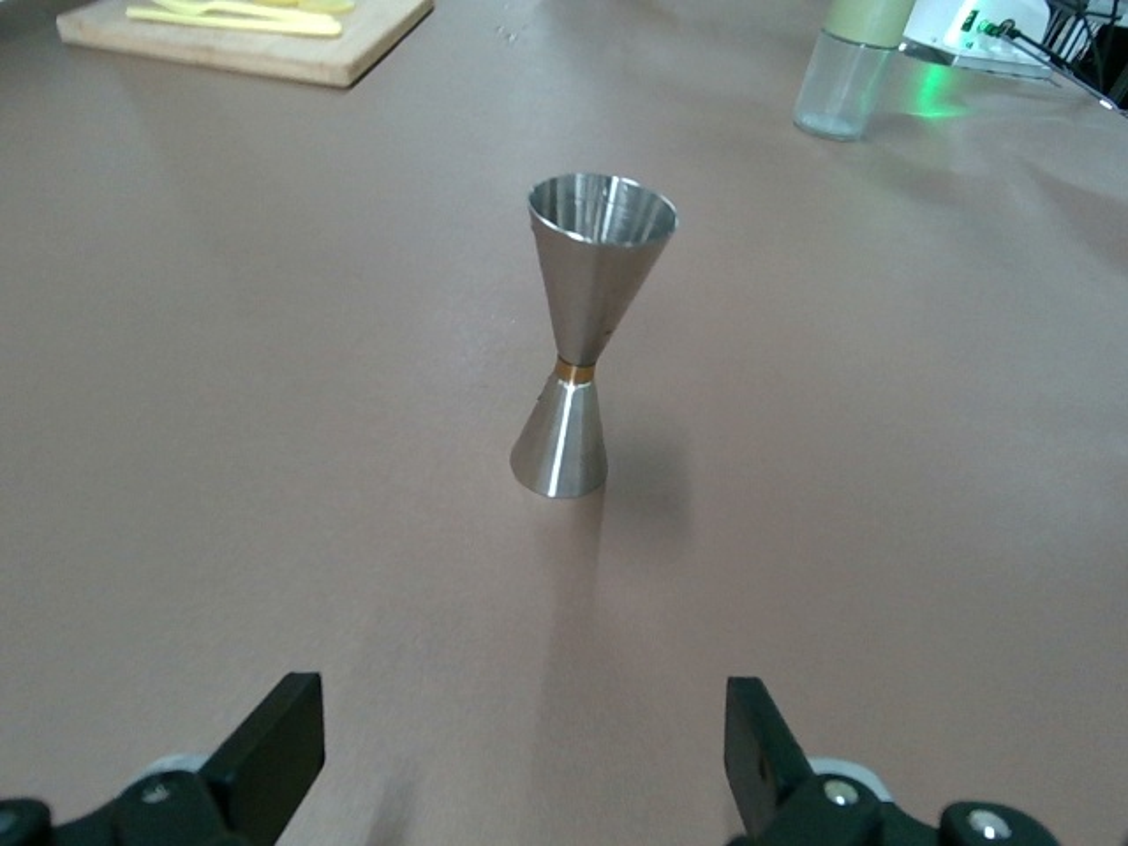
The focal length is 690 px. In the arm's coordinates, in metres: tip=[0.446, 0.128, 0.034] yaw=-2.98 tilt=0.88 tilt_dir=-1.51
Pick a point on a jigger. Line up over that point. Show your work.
Jigger: at (601, 272)
Where the gripper would land: (516, 760)
Error right in the image ~ 0.015 m
Error up in the image ~ 0.106 m
Image right, in the arm's axes = (cos(yaw), sin(yaw)) = (cos(-2.98), sin(-2.98)) = (-0.987, -0.161)
Image up, in the arm's axes = (-sin(yaw), cos(yaw)) = (0.161, -0.987)
Move = error right * image right + error up * image up = 0.015 * (-0.987, -0.161) + 0.106 * (0.161, -0.987) = (0.002, -0.107) m
Goal = tip + move = (0.446, 0.128) + (0.002, -0.107) = (0.448, 0.021) m
Distance to move = sqrt(0.002**2 + (-0.107)**2) = 0.107 m
Already lined up (within 0.02 m)? 0.107 >= 0.02, so no
